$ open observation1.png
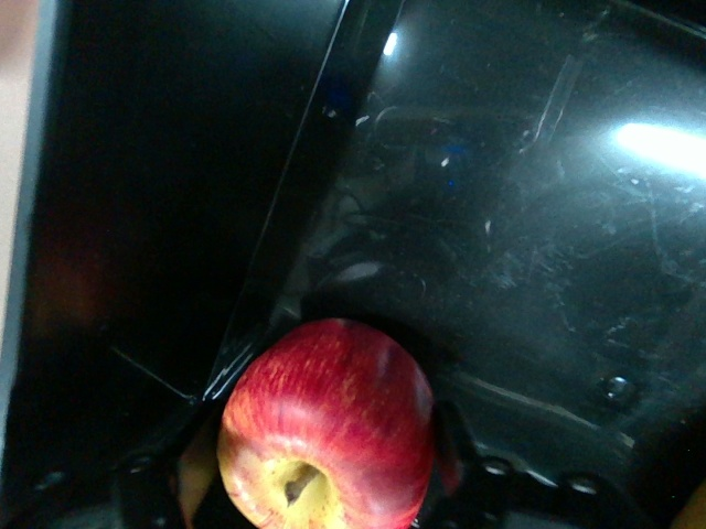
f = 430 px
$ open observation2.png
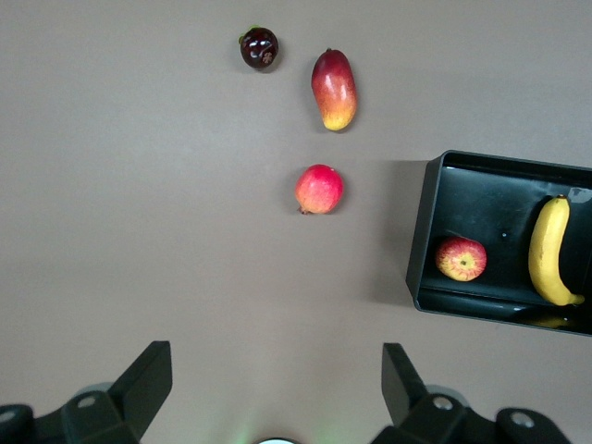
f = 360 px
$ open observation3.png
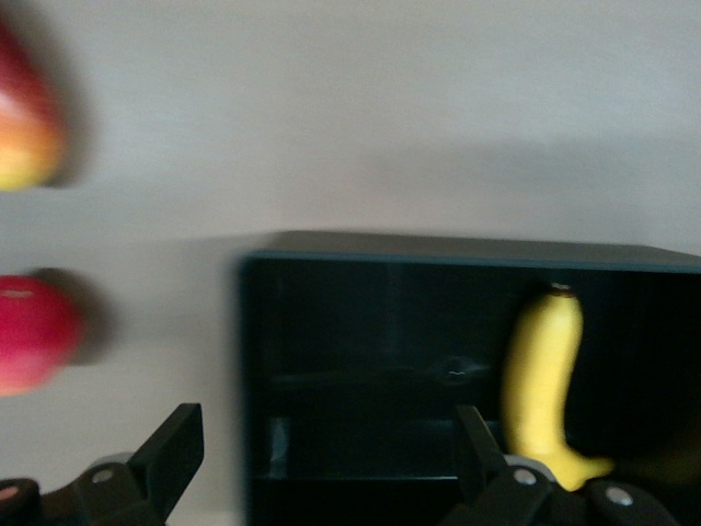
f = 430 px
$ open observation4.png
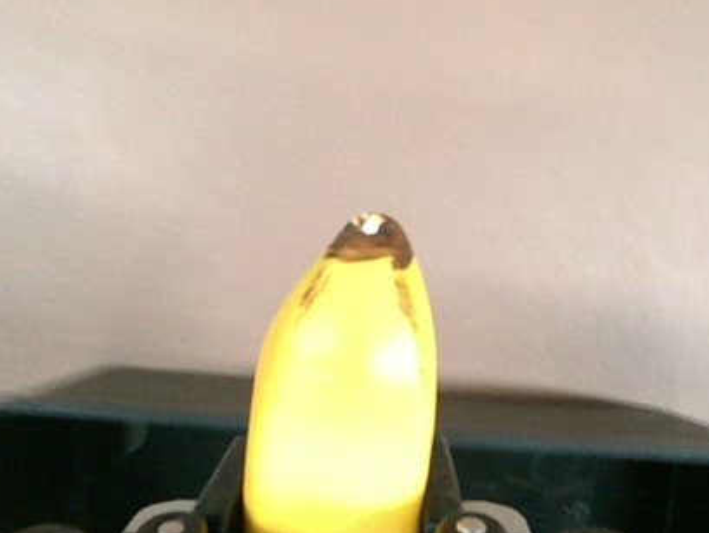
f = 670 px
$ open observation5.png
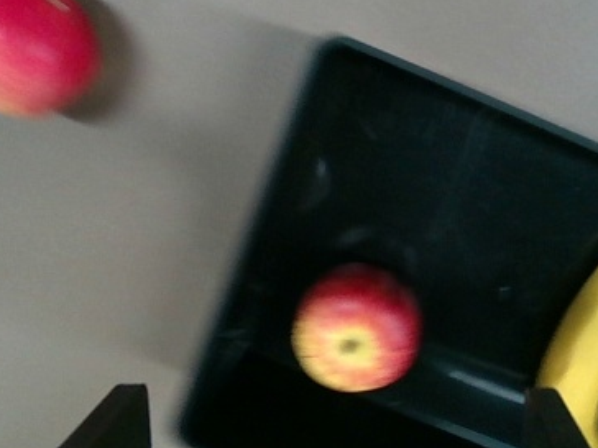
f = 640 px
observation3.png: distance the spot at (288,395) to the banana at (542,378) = 19.8 cm
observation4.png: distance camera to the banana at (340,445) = 12.3 cm
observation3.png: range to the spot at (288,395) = 34.9 cm
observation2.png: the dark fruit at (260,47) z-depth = 55.3 cm
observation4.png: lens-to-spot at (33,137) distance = 32.0 cm
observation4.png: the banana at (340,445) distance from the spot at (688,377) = 28.2 cm
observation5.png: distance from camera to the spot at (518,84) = 36.6 cm
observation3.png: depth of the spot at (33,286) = 28.2 cm
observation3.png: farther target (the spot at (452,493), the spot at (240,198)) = the spot at (452,493)
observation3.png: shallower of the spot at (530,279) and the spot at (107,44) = the spot at (107,44)
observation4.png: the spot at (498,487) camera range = 33.7 cm
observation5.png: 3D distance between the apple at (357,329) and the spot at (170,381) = 17.9 cm
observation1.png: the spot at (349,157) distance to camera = 15.6 cm
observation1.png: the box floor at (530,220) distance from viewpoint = 14.8 cm
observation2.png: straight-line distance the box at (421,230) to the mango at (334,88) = 26.1 cm
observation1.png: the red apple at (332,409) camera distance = 12.2 cm
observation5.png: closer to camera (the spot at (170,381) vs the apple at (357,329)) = the apple at (357,329)
